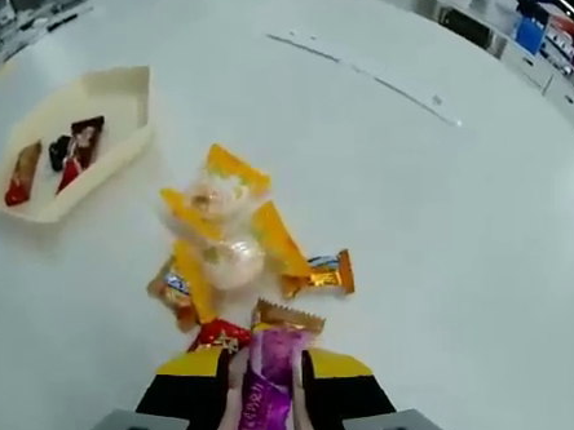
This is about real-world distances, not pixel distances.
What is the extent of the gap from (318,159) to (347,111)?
7.9cm

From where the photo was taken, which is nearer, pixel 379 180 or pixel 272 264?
pixel 272 264

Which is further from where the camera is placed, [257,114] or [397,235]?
[257,114]

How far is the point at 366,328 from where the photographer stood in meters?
0.148

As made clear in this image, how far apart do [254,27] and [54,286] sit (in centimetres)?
45.0

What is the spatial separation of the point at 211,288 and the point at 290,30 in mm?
418

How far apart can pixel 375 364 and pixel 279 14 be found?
1.846 ft

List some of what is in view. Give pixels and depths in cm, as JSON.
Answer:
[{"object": "tray", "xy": [123, 88], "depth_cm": 24.6}, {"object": "white table", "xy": [466, 242], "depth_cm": 18.5}, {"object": "purple wrapper", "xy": [266, 400], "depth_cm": 9.7}]

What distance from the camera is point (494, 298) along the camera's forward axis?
160mm

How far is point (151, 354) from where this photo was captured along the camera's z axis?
12.9 cm

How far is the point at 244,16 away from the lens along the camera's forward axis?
419mm

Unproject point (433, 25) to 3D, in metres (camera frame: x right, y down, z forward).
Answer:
(0.428, -0.548, 0.561)

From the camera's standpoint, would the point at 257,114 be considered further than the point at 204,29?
No

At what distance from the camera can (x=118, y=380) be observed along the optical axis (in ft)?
0.385

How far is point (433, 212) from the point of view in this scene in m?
0.198

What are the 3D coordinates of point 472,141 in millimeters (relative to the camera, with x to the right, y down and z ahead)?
(217, -89, 259)

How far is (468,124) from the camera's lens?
27.7 centimetres

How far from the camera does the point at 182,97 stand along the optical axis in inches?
10.09
